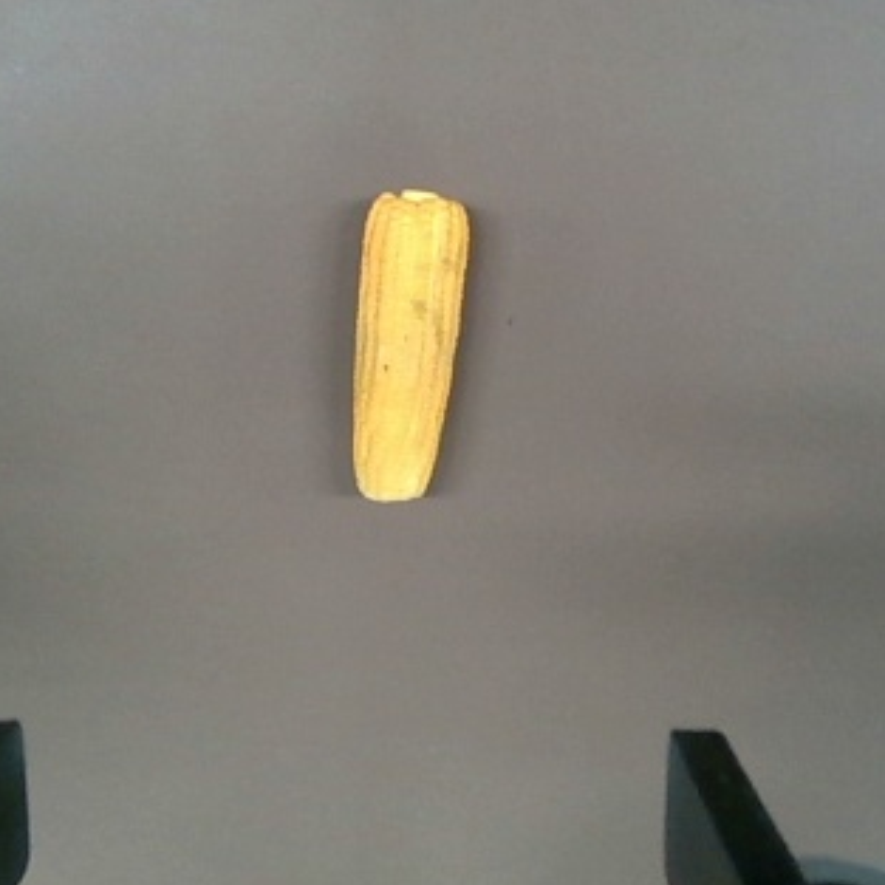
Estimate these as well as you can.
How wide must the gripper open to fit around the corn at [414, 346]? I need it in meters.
It's about 0.051 m across.
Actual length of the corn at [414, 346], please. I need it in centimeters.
Best guess, 15.6 cm.
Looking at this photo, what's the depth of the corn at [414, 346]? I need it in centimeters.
Around 53.0 cm.
